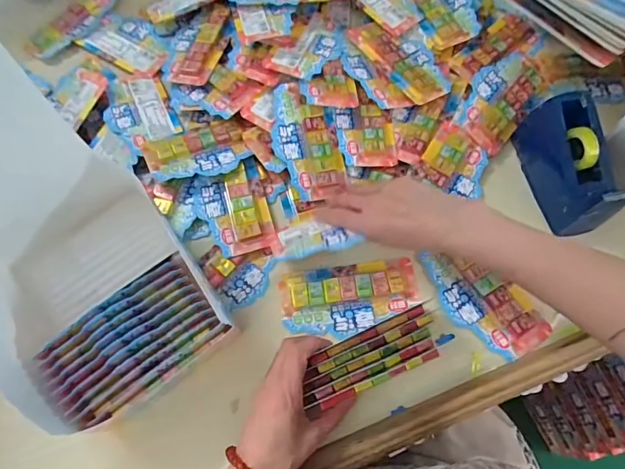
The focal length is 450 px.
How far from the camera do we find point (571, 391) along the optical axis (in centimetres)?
80.2

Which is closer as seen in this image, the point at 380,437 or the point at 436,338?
the point at 380,437

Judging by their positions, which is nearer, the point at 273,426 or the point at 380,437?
the point at 273,426

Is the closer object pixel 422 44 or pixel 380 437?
pixel 380 437

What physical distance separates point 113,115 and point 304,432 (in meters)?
0.42

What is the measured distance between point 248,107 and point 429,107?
0.22m

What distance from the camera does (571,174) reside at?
1.525 ft

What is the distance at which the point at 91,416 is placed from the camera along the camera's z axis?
38.7 cm

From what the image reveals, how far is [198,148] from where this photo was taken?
1.709 ft

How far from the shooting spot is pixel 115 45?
0.61 m

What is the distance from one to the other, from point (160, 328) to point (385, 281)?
22.8cm

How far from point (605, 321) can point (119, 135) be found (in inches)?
20.70

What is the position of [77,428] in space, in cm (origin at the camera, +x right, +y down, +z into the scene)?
(-19.7, 16.3, 37.9)

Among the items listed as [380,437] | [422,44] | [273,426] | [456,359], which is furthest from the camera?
[422,44]

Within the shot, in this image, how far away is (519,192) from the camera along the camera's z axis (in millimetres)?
528

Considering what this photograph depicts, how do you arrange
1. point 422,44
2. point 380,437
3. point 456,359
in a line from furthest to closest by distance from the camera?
point 422,44 → point 456,359 → point 380,437

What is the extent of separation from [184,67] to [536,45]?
458 millimetres

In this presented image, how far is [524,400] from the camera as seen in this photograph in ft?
3.23

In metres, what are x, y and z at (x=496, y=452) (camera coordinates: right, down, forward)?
(0.195, 0.231, 0.480)

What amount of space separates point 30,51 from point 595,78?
0.74 m

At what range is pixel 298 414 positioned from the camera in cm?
37.6

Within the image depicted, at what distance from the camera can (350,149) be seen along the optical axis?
1.747 feet

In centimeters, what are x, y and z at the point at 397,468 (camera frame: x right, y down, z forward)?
(8.2, 22.6, 43.7)
